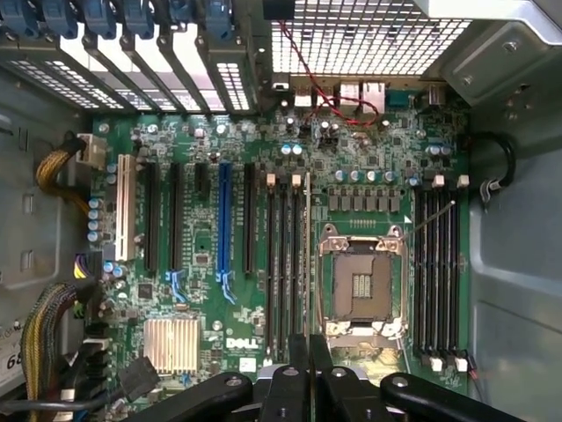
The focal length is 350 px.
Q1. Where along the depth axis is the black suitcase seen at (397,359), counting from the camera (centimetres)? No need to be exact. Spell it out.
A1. Not in the image.

Q2. Point to the green motherboard.
A2. (262,321)

